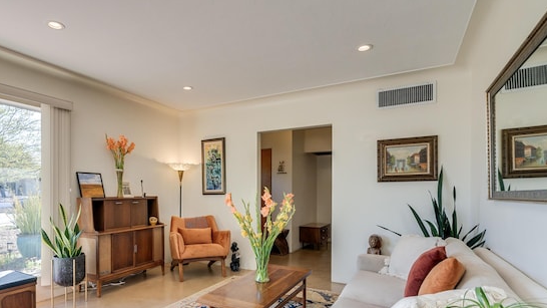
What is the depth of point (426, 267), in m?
1.943
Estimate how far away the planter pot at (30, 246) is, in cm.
346.9
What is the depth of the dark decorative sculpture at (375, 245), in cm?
370.1
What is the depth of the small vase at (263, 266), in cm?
271.5
